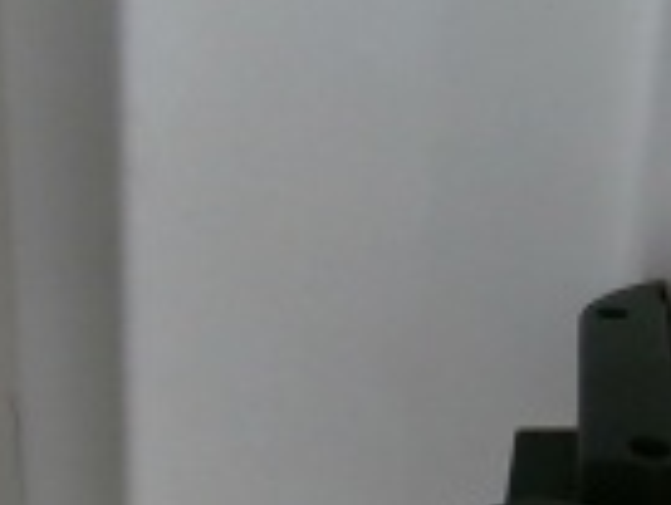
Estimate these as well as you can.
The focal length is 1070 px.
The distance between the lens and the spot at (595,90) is 0.15 metres.
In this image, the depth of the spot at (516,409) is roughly 0.17 metres.
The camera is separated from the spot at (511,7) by 0.15 metres.
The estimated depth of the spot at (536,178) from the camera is 0.16 metres.
